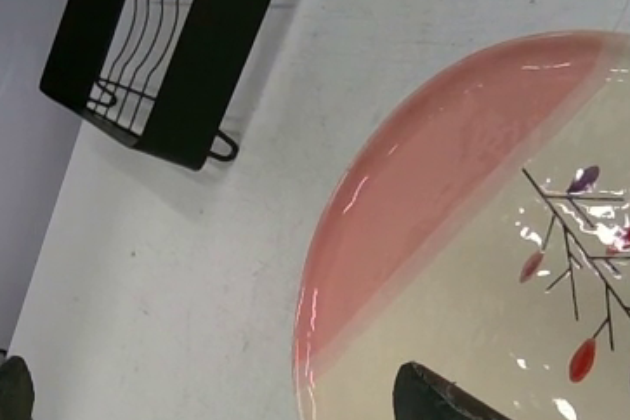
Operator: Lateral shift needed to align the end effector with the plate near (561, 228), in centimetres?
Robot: 11.7 cm to the right
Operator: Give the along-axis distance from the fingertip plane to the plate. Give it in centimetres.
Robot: about 8.6 cm
